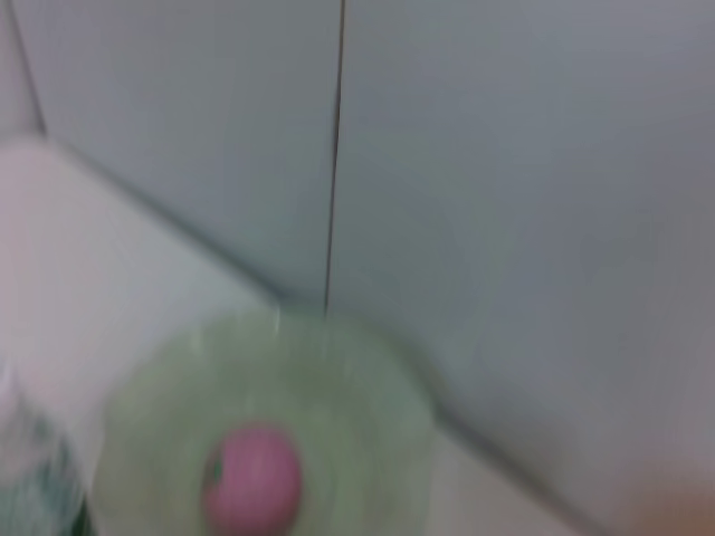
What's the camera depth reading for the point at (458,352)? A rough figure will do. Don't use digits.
forty-nine centimetres
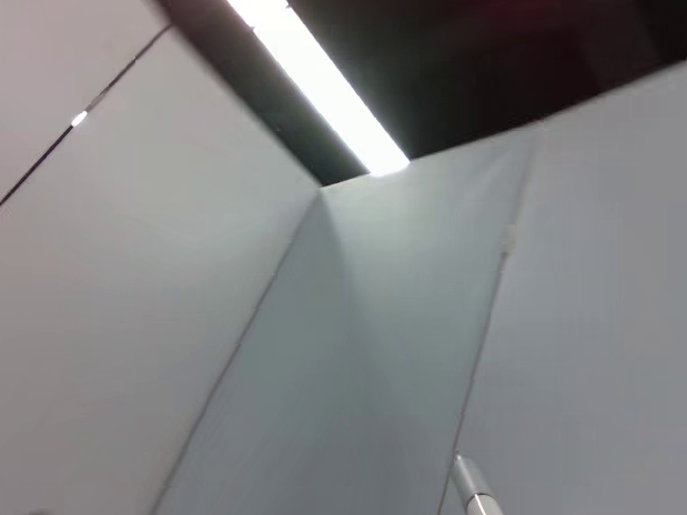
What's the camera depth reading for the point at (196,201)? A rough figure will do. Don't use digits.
ninety-eight centimetres
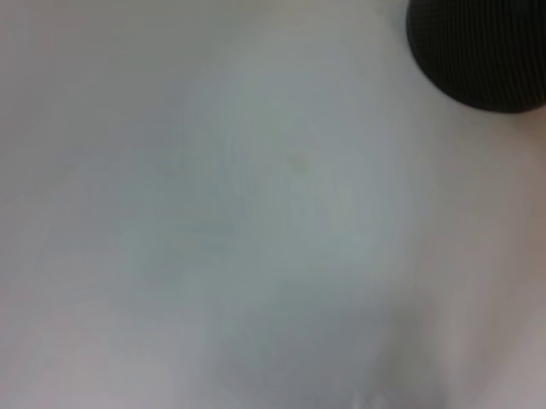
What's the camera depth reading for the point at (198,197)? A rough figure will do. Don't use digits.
twenty-one centimetres
